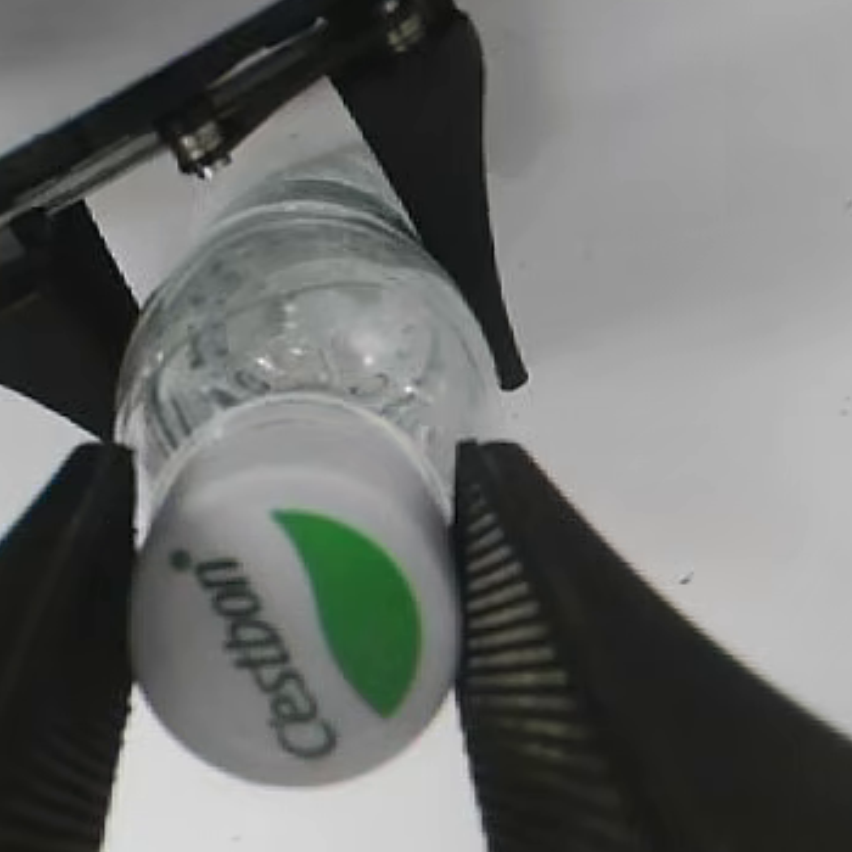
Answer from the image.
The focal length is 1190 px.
Q: From the point of view of a person staring straight into this camera, is the white cap located at [295, 636] toward their left or right?
A: Right
Q: If the white cap located at [295, 636] were put where the bottle located at [286, 329] is and the bottle located at [286, 329] where the white cap located at [295, 636] is, would the bottle located at [286, 329] be moving toward the camera?
A: Yes
